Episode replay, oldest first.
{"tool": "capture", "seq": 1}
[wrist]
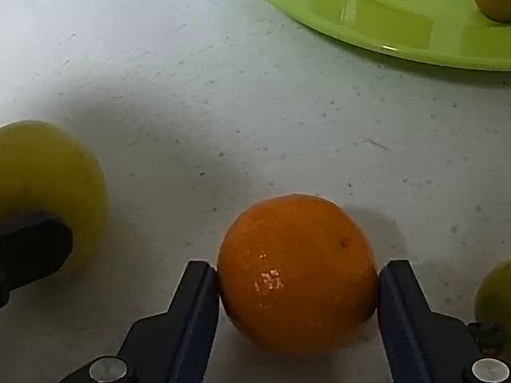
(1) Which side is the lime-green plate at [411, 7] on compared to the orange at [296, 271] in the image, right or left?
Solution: right
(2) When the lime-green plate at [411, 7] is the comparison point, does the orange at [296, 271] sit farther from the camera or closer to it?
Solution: closer
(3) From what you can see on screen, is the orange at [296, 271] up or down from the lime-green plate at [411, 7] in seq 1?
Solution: down
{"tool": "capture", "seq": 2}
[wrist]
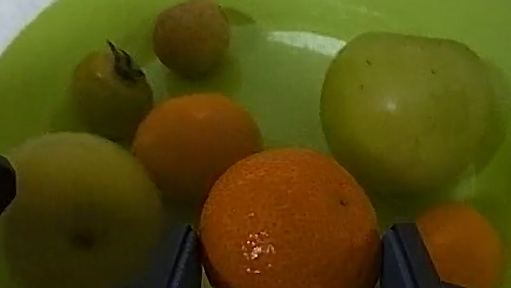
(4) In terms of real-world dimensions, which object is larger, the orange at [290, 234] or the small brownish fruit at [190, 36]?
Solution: the orange
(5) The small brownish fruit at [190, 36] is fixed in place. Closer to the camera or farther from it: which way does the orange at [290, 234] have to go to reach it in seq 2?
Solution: farther
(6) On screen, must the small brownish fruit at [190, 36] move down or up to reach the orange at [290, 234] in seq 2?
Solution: down
